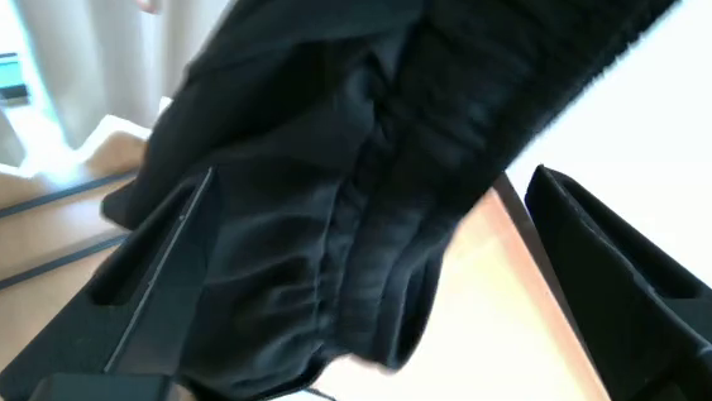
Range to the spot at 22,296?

The depth is 94.0 cm.

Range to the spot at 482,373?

The depth is 137.5 cm.

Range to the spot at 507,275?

The depth is 156.4 cm.

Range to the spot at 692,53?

The depth is 110.0 cm.

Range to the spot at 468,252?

The depth is 152.6 cm.

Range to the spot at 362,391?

The depth is 119.5 cm.

